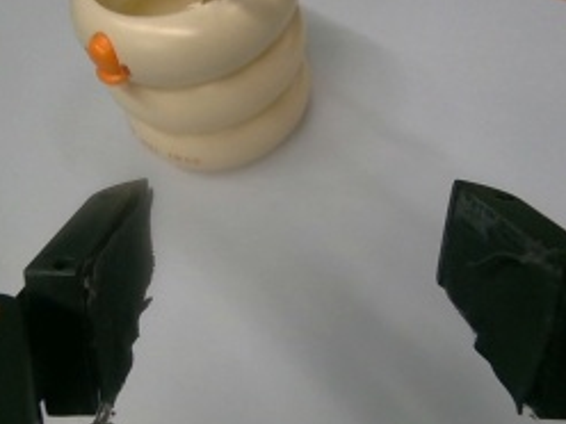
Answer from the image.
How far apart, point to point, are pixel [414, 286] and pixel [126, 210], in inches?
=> 6.6in
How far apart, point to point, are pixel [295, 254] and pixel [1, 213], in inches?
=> 6.7in
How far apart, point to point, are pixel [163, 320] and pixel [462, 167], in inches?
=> 6.4in
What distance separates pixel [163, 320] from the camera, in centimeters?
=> 23.1cm
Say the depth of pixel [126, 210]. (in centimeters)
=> 8.8cm
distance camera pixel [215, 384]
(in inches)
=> 8.5in
